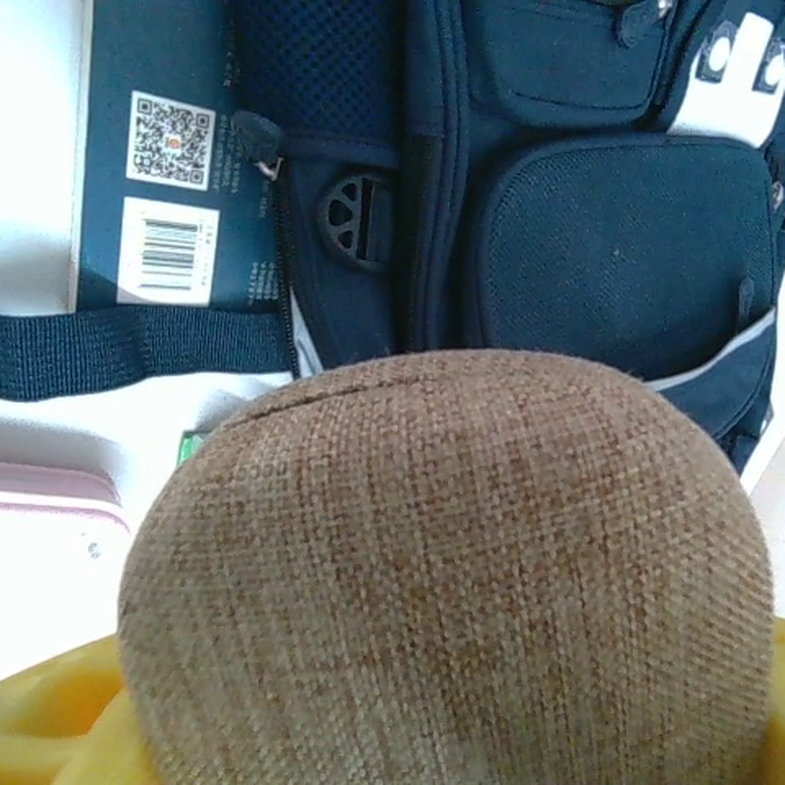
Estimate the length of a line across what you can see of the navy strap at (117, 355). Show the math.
True size ≈ 2.5 cm
Edges: (117, 307), (117, 387)
Apparent size = 387 − 307 = 80 px
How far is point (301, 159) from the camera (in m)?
0.194
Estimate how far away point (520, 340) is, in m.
0.242
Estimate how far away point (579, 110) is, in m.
0.241
